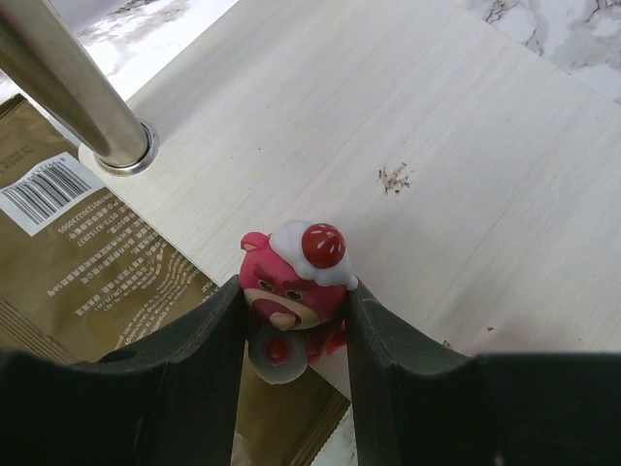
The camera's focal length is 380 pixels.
How distant is the brown packet at pixel [91, 282] from the gripper fingertips (inches)? Number only.
Answer: 5.0
Would you need to slide right to line up with the metal leg at pixel [44, 57]? Return a boolean.
Answer: false
How far in the gripper's pointing direction does the metal leg at pixel [44, 57] lie beyond the fingertips (inches)? Number only.
Answer: 1.4
how much distance between gripper fingers and the red-and-pink toy
In inches, please. Number only.
Answer: 1.1
